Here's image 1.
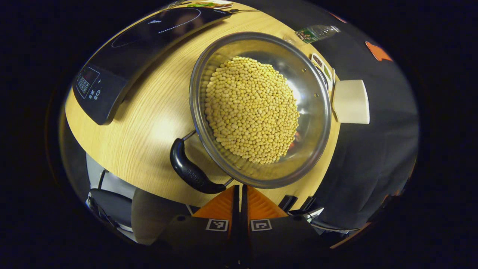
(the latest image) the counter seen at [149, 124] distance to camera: 5.5 inches
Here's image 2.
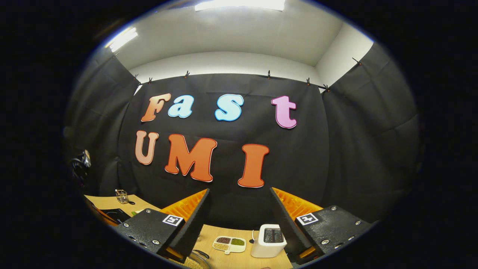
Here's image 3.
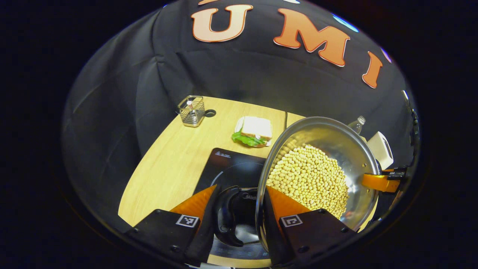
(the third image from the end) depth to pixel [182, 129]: 6.4 inches
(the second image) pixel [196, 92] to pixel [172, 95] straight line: 8.9 inches
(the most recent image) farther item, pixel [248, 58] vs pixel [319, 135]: Pixel [248, 58]
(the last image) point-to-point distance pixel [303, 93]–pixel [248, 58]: 11.9 inches
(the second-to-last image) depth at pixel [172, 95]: 30.8 inches
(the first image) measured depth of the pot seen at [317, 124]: 8.6 inches
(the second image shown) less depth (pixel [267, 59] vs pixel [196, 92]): Pixel [196, 92]
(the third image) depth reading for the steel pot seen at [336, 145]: 7.0 inches
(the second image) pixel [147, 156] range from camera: 26.6 inches
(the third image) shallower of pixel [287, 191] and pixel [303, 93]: Pixel [287, 191]
